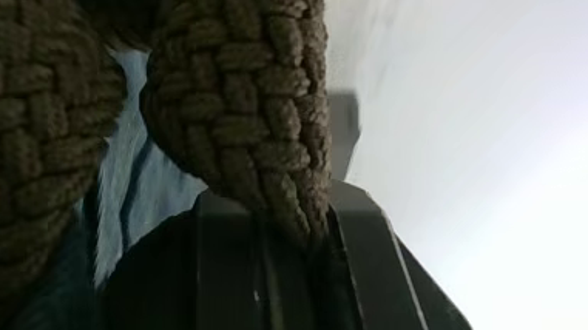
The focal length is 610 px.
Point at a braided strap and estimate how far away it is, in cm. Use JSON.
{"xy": [233, 94], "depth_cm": 7.0}
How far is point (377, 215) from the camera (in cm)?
7.4
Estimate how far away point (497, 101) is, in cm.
91.4
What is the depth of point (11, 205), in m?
0.063
